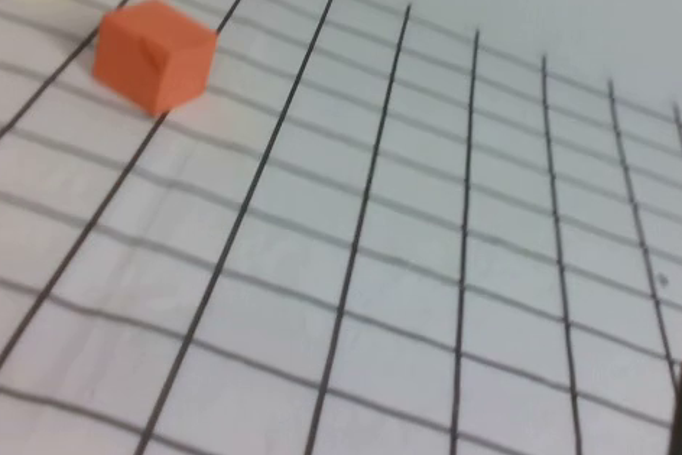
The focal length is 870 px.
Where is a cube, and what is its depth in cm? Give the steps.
Location: (155, 55)
Opposite edges: (100, 25), (205, 86)
Span in the image = √((205 − 100)² + (86 − 25)²) = 121 px
Physical span ≈ 4.5 cm
Depth = focal length × physical span / span in the image = 870 × 4.5 / 121 = 32.4 cm
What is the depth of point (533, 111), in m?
0.435
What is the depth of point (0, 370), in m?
0.228
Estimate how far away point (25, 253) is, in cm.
25.8
